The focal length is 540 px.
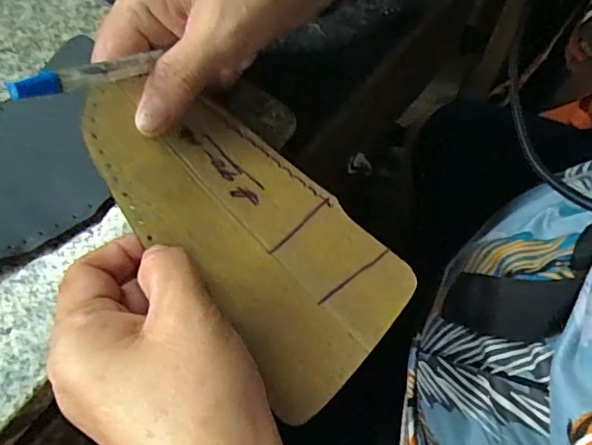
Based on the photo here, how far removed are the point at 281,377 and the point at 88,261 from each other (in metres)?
0.09

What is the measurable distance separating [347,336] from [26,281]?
14.8 centimetres

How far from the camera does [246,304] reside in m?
0.24

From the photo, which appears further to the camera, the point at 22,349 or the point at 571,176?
the point at 571,176

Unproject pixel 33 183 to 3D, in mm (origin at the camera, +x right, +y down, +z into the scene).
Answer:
(-128, -19, 263)

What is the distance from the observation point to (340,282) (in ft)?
0.82

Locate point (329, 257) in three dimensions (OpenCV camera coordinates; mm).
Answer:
(16, 17, 253)

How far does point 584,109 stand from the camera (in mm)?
796

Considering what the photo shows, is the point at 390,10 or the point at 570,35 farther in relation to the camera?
the point at 570,35

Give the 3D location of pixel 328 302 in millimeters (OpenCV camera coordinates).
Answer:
(15, 37, 247)

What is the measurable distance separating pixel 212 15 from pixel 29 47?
5.74 inches

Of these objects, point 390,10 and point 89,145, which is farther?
point 390,10

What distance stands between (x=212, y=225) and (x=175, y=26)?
8.8 cm

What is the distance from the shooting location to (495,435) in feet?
0.93

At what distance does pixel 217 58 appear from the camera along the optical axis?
0.751 feet

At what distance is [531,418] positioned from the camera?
0.882ft

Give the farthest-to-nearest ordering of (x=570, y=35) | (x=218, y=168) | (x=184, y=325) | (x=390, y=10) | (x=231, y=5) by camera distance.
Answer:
1. (x=570, y=35)
2. (x=390, y=10)
3. (x=218, y=168)
4. (x=231, y=5)
5. (x=184, y=325)

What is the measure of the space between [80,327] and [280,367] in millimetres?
86

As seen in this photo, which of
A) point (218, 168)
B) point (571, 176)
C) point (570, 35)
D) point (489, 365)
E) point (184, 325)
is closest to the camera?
point (184, 325)

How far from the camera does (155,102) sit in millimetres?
231

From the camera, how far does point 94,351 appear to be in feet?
0.59

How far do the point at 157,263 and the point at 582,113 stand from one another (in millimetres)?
774

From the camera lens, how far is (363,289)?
253 mm
